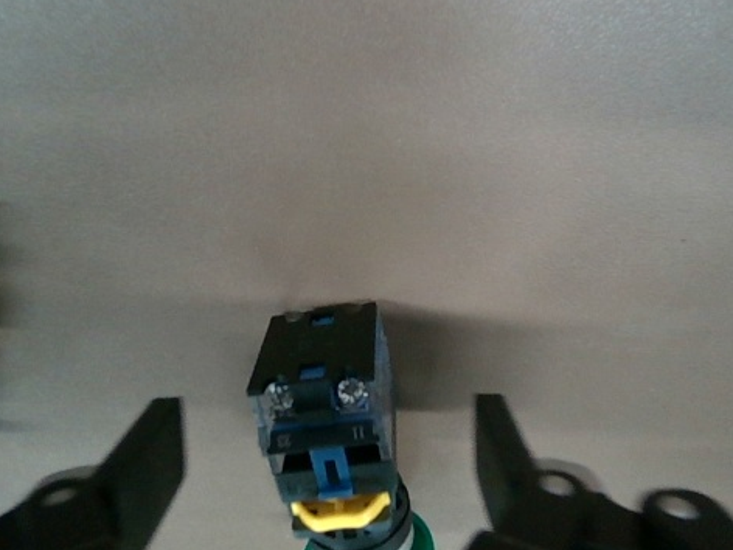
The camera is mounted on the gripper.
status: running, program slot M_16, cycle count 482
What planar nudge makes the fingers point straight at the button at <320, 407>, in inches? Return JSON. Use signs: + is left and down.
Answer: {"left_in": 0.0, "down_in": -0.6}
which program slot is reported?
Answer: The reported program slot is M_16.
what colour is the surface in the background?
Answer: It's a plain greyish beige.
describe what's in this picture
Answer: A small black and blue electrical component with screw terminals, a yellow tab and a bit of green at its base sits on a plain surface, between two black gripper fingers.
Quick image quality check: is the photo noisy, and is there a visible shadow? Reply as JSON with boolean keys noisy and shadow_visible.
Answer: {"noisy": true, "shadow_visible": true}
